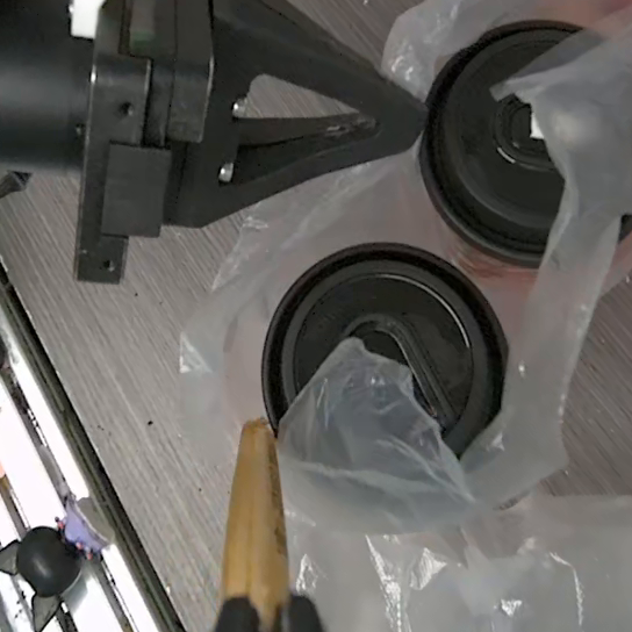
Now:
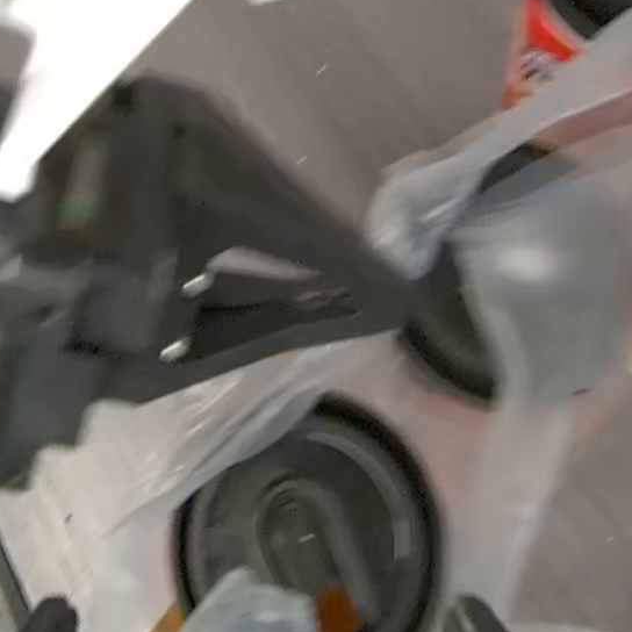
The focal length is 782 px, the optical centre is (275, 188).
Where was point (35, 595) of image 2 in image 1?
[124, 491]
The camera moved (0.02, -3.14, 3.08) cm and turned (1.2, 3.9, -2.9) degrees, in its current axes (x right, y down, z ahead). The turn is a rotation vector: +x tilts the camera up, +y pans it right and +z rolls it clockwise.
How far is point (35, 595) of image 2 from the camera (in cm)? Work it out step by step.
Match in image 1: (124, 491)
Lens distortion: small, but non-square pixels can throw off triangulation
Depth ≈ 40.7 cm
